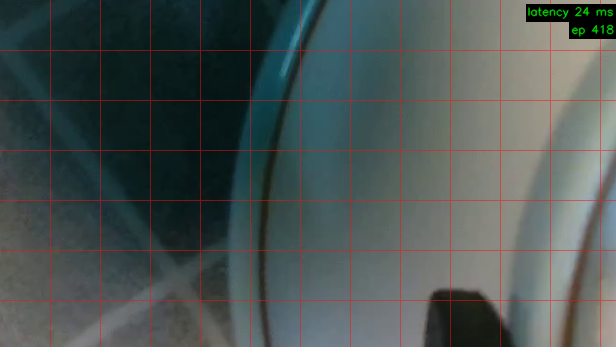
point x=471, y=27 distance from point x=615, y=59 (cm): 3
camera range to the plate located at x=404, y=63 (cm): 14
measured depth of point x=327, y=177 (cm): 14
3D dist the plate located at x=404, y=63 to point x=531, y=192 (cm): 3
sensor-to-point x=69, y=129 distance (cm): 14
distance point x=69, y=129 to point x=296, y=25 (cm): 4
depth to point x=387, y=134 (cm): 14
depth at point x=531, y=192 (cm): 15
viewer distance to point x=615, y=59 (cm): 15
